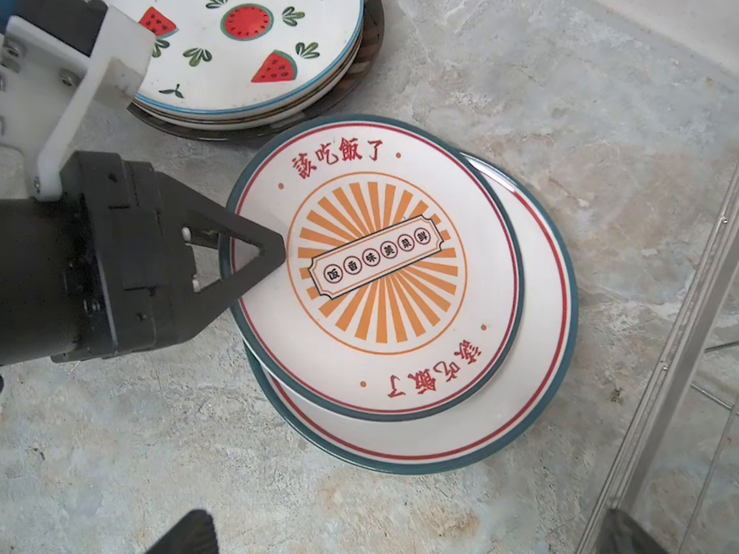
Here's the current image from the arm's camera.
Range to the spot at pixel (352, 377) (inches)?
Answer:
Its depth is about 9.6 inches.
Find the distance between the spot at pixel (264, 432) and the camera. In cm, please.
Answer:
Depth: 26.4 centimeters.
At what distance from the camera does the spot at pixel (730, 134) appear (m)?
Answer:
Depth: 0.332 meters.
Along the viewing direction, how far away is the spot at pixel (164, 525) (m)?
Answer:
Roughly 0.248 meters from the viewpoint.
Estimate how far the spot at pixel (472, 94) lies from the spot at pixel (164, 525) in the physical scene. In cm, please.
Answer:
They're about 34.8 centimeters apart.
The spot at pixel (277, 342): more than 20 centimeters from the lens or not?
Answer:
Yes
